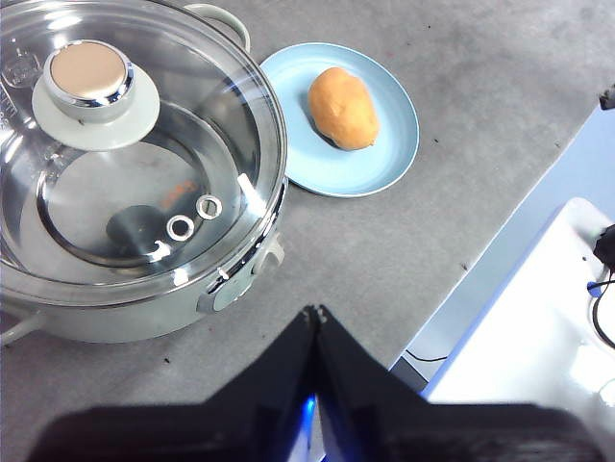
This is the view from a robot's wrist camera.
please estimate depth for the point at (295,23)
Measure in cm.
55 centimetres
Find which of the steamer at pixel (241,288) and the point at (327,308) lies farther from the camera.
the point at (327,308)
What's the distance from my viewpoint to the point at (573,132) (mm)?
597 millimetres
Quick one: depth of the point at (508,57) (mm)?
622 millimetres
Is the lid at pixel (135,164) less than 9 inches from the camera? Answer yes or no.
no
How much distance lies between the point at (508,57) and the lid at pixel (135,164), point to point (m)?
0.53 metres
